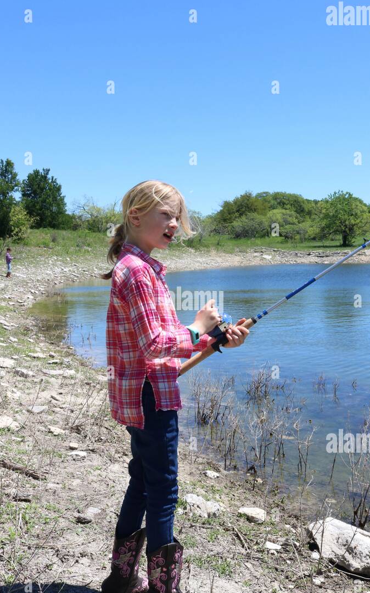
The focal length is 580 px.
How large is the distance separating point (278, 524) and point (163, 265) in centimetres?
264

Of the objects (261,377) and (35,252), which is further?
(35,252)

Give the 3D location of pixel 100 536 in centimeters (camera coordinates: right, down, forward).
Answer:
(-52, 149, 354)

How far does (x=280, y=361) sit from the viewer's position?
11.4 metres

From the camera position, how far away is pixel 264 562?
3.63 meters

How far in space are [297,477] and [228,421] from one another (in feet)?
5.47

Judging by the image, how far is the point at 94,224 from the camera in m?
61.1

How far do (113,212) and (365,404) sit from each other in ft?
177

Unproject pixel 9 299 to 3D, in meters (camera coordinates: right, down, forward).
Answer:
(-5.67, 0.10, 18.86)

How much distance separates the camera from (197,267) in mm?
50285

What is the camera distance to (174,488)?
2695 millimetres

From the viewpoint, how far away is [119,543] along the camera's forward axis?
2.88 metres

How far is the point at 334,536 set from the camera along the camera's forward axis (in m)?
3.97

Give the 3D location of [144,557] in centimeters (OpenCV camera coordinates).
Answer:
(-24, 155, 338)

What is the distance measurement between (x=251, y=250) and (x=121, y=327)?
2393 inches

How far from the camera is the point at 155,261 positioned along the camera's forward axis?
2.77 meters

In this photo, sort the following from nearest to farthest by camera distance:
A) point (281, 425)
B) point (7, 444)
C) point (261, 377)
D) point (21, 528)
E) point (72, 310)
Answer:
point (21, 528) < point (7, 444) < point (281, 425) < point (261, 377) < point (72, 310)

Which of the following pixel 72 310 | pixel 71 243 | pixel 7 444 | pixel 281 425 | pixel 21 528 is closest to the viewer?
pixel 21 528

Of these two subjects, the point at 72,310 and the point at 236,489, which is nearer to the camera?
the point at 236,489

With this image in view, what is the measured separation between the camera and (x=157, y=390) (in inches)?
102

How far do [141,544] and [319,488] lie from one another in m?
3.10

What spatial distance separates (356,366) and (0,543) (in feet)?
29.2

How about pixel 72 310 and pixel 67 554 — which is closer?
pixel 67 554
